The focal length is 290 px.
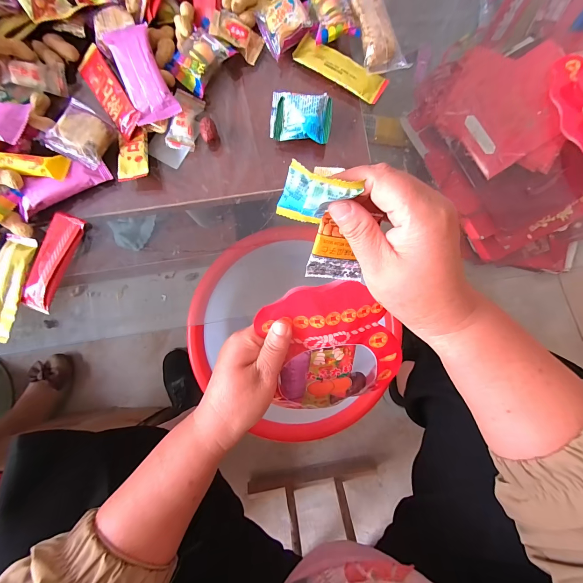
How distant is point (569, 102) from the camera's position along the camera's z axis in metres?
0.318

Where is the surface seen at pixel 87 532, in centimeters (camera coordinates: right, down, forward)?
(-15.7, 18.5, 21.9)

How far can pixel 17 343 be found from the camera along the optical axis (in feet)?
2.349

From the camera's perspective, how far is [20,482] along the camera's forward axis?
266 millimetres

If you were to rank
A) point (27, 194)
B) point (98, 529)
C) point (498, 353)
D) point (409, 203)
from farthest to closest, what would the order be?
point (27, 194)
point (98, 529)
point (498, 353)
point (409, 203)

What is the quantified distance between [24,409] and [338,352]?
2.620 ft

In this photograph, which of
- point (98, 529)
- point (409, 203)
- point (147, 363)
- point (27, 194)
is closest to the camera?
point (409, 203)

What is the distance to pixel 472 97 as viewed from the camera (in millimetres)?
626

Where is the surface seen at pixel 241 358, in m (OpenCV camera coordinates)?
(-0.044, 0.059, 0.252)

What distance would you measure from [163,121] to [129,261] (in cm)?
45.2

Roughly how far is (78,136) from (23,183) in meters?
0.071

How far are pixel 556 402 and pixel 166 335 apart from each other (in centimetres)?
76.7

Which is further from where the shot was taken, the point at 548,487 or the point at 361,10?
the point at 361,10

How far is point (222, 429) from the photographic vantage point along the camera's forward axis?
240mm

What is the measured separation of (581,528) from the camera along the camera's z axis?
7.42 inches

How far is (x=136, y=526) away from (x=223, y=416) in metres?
0.097

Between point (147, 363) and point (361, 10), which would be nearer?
point (361, 10)

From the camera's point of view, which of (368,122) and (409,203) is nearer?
(409,203)

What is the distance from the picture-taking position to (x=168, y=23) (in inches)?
11.92

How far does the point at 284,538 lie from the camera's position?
2.323ft

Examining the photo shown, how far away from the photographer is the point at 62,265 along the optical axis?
0.290 meters

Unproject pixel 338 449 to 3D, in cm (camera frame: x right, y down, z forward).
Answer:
(12.4, 41.2, 74.6)

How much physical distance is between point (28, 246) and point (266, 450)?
0.674 m
